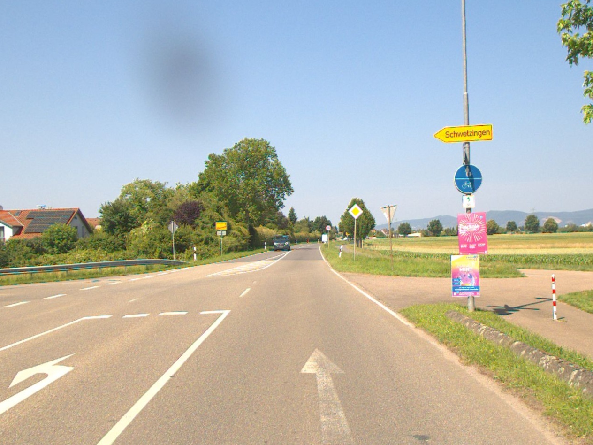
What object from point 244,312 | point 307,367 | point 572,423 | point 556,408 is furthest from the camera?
point 244,312

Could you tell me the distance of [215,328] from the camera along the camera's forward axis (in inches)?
501

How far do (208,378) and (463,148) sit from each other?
9389mm

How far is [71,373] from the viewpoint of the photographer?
8680 mm

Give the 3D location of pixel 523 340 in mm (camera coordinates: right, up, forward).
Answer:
(3367, -1669, 11125)

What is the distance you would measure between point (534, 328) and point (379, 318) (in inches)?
108

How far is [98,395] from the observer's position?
7.42 meters

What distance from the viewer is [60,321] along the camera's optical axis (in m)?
15.3

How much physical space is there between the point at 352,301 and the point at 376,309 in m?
1.97

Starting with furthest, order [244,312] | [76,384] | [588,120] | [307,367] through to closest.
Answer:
[244,312], [588,120], [307,367], [76,384]

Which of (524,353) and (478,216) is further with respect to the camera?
(478,216)

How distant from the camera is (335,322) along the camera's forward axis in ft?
43.8

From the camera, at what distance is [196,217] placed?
8003 cm

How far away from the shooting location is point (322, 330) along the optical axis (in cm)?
1222

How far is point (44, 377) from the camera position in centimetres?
835

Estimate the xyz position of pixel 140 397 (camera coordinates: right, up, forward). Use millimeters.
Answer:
(-1492, -1591, 7270)

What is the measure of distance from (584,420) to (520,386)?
4.70ft

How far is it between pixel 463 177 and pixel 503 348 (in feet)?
23.8

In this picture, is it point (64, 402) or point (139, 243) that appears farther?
point (139, 243)

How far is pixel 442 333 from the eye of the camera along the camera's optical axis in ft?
36.2

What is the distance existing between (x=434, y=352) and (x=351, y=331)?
2.46 metres

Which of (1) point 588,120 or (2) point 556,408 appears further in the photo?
(1) point 588,120

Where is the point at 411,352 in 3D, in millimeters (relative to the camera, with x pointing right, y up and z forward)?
(1484, -1606, 9745)
